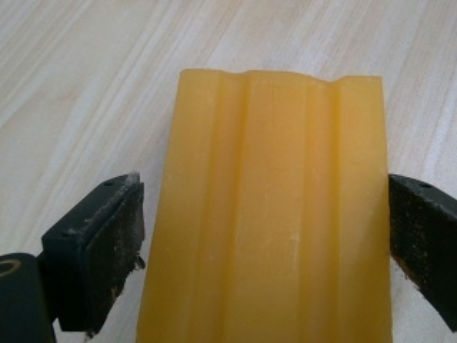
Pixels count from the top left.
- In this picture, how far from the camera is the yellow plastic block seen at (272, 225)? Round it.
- 10 centimetres.
